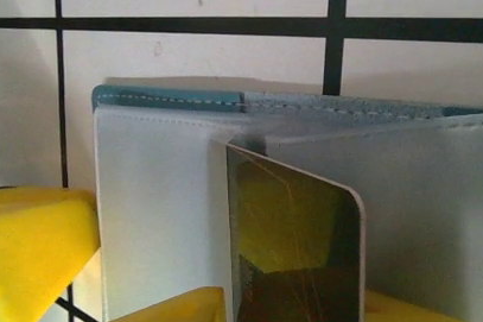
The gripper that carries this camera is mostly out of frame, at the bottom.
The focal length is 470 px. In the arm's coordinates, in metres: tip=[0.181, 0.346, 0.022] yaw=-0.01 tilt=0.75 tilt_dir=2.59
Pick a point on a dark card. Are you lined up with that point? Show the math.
Dark card: pixel (298, 264)
Where the gripper would land if it went straight down: (273, 311)
Offset right in the picture ~ 0.013 m
Offset up in the picture ~ 0.016 m
Picture right, in the arm's axes = (cos(yaw), sin(yaw)) = (cos(-0.01), sin(-0.01)) = (1.000, -0.010)
Picture up, in the arm's axes = (-sin(yaw), cos(yaw)) = (0.010, 1.000)
Move = offset right * picture right + offset up * picture up = 0.013 * (1.000, -0.010) + 0.016 * (0.010, 1.000) = (0.013, 0.016) m
Target = tip + move = (0.181, 0.346) + (0.013, 0.016) = (0.194, 0.362) m
Distance to move = sqrt(0.013**2 + 0.016**2) = 0.021 m
Lined up (within 0.02 m)? 0.021 >= 0.02, so no
